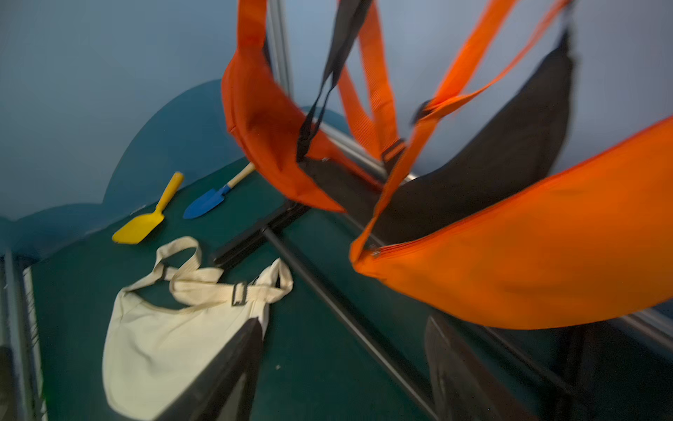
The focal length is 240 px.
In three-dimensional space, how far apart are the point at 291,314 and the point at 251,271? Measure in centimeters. Just about 12.1 cm.
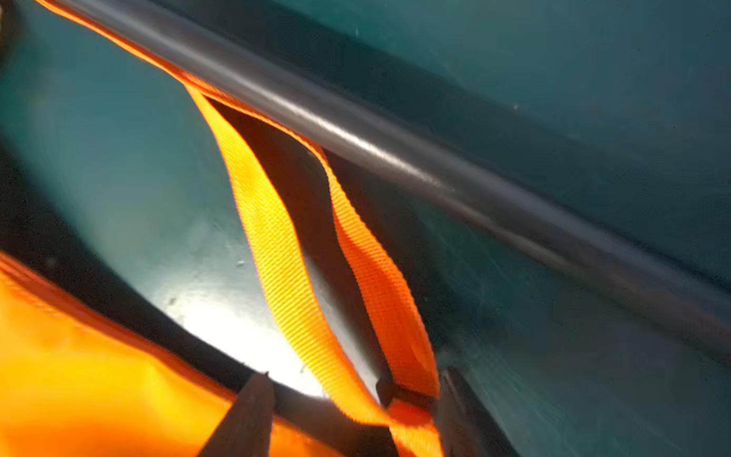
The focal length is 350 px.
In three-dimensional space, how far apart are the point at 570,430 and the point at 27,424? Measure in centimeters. Just about 20.9 cm.
